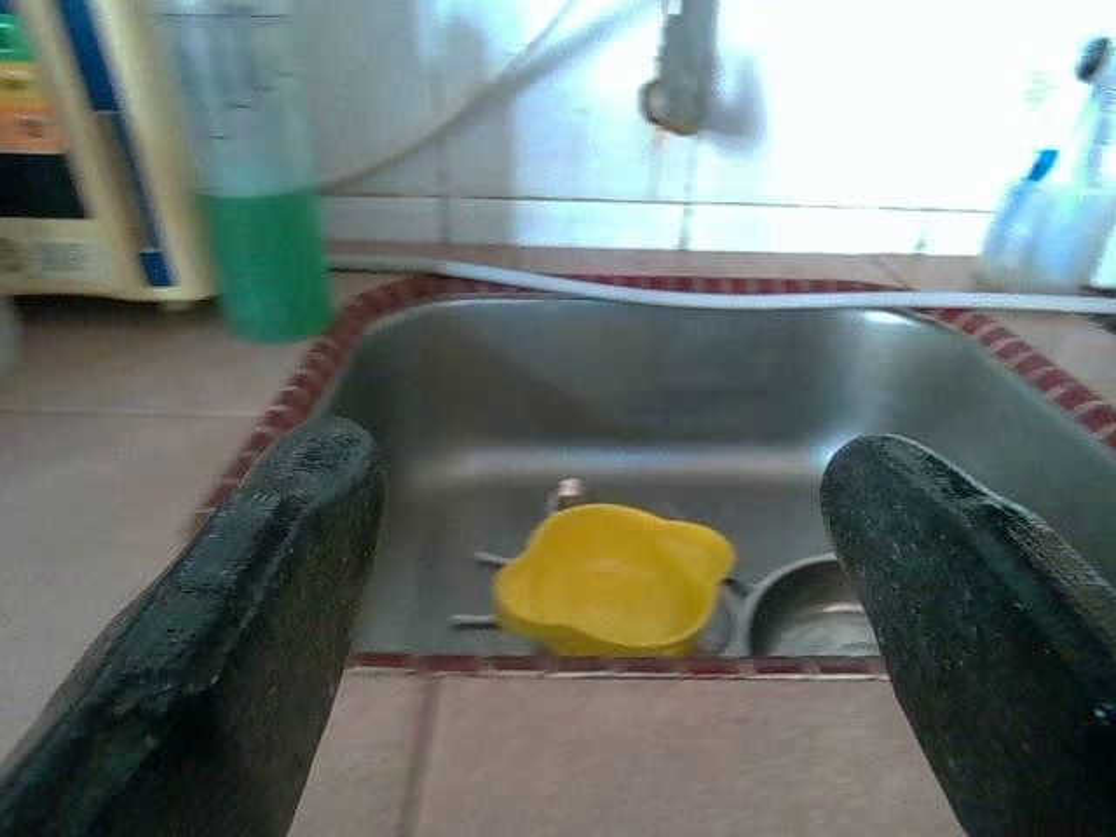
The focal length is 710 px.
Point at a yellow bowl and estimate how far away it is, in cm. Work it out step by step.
Position in the image: (612, 578)
Endpoints: (494, 579), (726, 579)
Span in the image = 726 − 494 = 232 px
Actual span ≈ 13.0 cm
Distance from the camera = focal length × actual span ÷ span in the image = 710 × 13.0 ÷ 232 = 39.8 cm
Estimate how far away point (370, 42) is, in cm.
47.3
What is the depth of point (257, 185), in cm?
34.7
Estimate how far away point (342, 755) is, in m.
0.184
